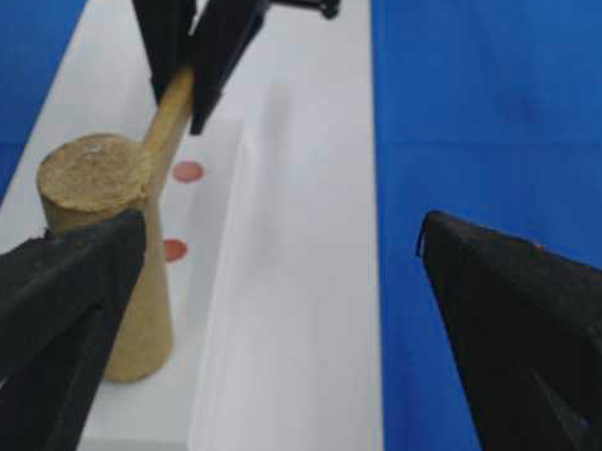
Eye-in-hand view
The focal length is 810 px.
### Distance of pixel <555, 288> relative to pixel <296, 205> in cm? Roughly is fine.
36 centimeters

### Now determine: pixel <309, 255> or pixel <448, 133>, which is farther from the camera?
Pixel <448, 133>

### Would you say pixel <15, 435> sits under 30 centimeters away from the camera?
Yep

